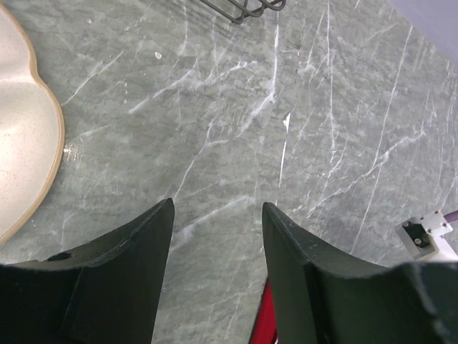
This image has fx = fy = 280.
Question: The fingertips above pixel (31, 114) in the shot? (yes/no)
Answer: No.

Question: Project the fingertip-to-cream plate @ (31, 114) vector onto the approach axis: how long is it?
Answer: I'd say 0.082 m.

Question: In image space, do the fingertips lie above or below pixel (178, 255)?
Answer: The fingertips appear above pixel (178, 255) in the picture.

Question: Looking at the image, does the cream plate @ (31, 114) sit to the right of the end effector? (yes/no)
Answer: No

